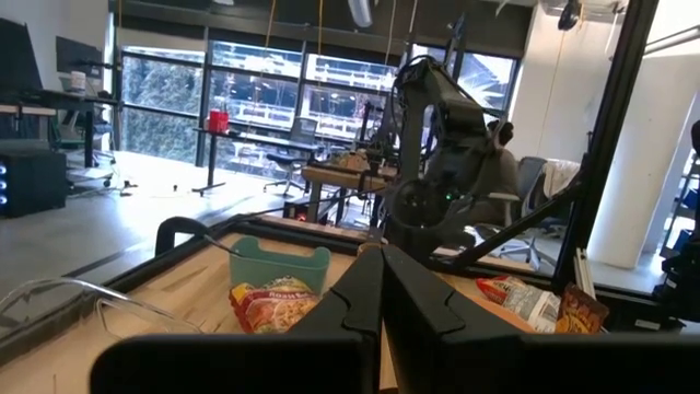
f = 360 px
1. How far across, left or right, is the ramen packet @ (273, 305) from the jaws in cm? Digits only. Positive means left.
10.4
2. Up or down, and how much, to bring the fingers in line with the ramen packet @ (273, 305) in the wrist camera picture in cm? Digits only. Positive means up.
-20.5
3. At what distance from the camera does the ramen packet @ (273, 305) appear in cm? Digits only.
42.1
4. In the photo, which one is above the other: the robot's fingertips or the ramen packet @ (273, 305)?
the robot's fingertips
